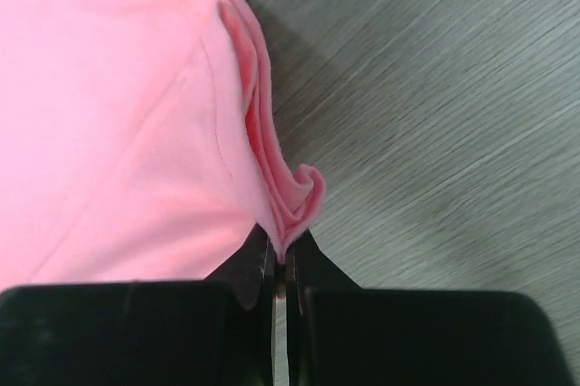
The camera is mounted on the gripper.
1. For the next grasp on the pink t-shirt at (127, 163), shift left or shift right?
I'd say left.
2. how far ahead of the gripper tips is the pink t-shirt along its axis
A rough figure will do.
I'd say 7 cm.
